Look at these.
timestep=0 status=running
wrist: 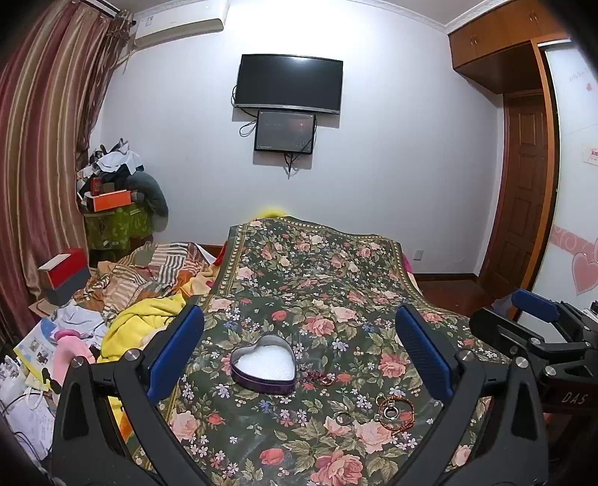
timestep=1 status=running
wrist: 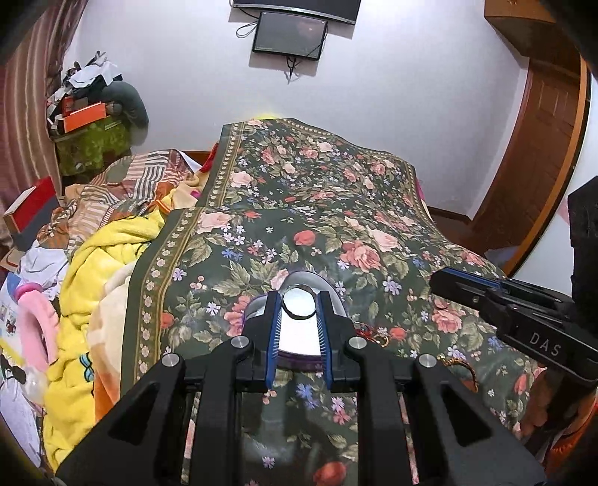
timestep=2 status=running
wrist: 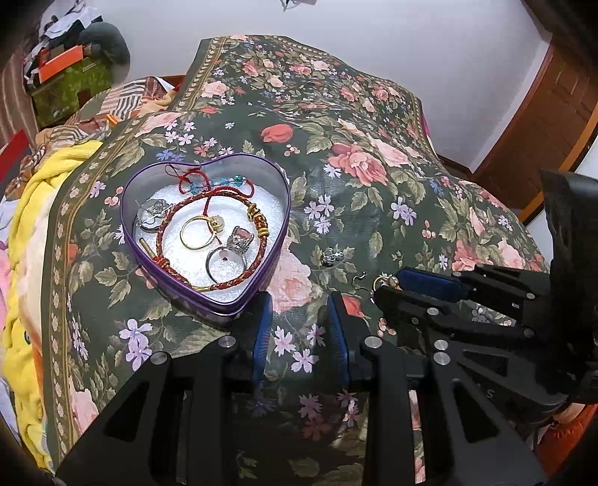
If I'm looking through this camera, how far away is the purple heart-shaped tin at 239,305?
About 0.10 meters from the camera.
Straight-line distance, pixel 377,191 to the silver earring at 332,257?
Roughly 0.07 meters.
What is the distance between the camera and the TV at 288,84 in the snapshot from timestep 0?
1.28 meters or so.
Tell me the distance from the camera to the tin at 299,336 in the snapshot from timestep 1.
It's 0.19 meters away.
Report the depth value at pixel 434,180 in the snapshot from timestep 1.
Roughly 1.67 meters from the viewpoint.
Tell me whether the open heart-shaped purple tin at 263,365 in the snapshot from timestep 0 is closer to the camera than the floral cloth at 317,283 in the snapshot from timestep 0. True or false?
true
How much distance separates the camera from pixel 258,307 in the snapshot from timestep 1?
Somewhere near 0.19 meters.
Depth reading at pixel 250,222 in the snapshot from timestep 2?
About 0.13 meters.
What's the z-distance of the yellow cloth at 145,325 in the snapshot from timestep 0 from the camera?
It's 0.40 meters away.
